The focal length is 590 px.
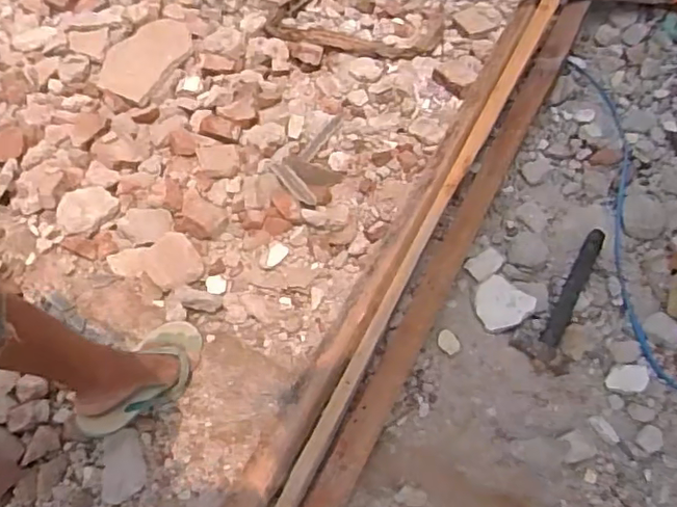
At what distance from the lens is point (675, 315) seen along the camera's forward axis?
1018 mm

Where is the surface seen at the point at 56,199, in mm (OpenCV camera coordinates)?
(-604, -115, 1262)

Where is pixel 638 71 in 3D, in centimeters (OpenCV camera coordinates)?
(66.1, -40.3, 129.9)

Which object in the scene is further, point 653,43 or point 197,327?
point 653,43

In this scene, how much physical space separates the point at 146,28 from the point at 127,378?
3.454 ft

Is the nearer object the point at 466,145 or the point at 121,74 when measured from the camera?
the point at 466,145

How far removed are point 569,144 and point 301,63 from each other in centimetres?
66.4

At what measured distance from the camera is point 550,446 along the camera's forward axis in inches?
36.50

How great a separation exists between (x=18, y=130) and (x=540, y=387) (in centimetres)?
130.0

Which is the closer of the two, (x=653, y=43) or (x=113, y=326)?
(x=113, y=326)

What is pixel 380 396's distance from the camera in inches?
37.71

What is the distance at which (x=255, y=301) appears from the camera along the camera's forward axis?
113.0 cm

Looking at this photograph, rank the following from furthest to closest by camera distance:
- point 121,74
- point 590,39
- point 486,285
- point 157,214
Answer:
point 121,74 → point 590,39 → point 157,214 → point 486,285

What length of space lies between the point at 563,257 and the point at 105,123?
3.587 ft

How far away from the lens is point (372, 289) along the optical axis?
1.062 meters

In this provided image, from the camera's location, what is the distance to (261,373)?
103.1 centimetres

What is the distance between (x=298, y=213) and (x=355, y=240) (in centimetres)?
13.2

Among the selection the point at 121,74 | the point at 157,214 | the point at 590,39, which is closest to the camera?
the point at 157,214

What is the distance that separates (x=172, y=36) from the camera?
156.0 cm

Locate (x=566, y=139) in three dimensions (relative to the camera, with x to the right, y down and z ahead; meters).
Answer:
(0.483, -0.241, 1.249)

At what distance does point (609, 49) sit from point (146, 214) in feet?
3.595

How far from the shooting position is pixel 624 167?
1200 millimetres

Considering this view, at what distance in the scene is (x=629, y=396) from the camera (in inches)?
37.79
